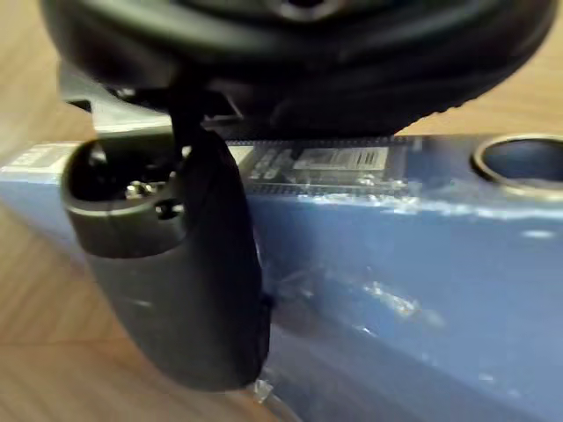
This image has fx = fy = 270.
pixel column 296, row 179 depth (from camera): 7.5 cm.
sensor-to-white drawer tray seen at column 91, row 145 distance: No white drawer tray visible.
